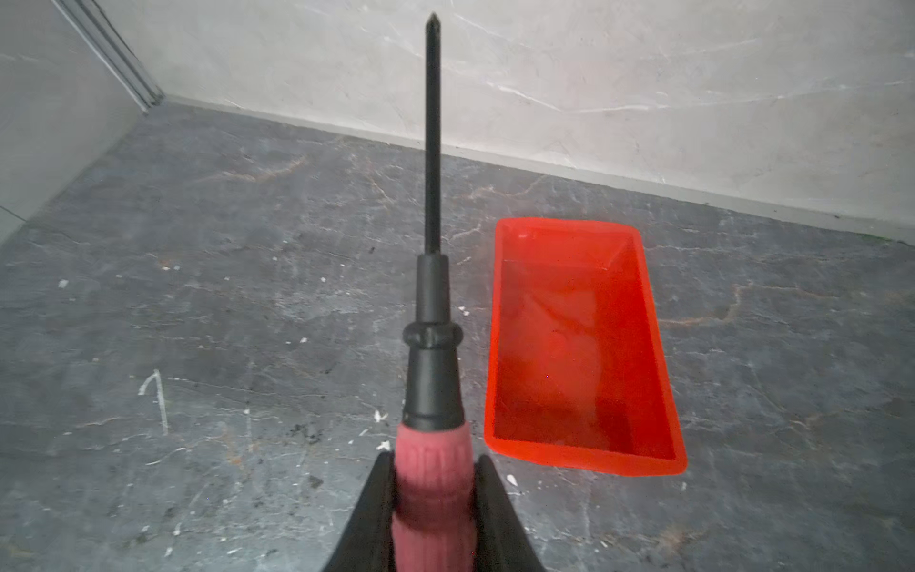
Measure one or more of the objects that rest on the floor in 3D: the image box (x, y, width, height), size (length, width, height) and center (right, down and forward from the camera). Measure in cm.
red plastic bin: [485, 218, 203, 258], [19.8, 13.5, 6.2], [9.7, 4.3, 29.4] cm

